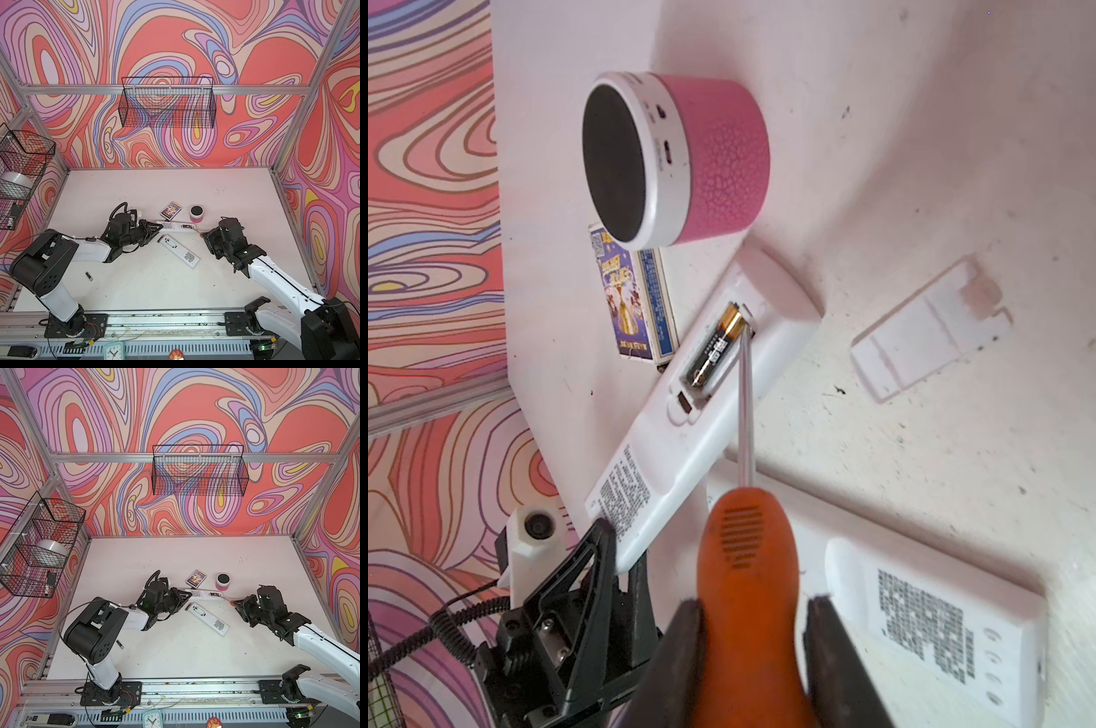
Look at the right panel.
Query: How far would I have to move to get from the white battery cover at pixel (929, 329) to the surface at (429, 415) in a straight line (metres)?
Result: Somewhere around 0.899 metres.
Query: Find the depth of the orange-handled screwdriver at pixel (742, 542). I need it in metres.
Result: Roughly 0.094 metres.
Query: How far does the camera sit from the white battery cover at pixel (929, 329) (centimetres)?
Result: It's 15.0 centimetres away.
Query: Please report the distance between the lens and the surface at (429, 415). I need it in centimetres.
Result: About 81.9 centimetres.
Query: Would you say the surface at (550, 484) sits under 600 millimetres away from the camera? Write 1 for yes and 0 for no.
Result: 0
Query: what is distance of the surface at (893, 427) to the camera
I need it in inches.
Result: The depth is 7.0 inches.
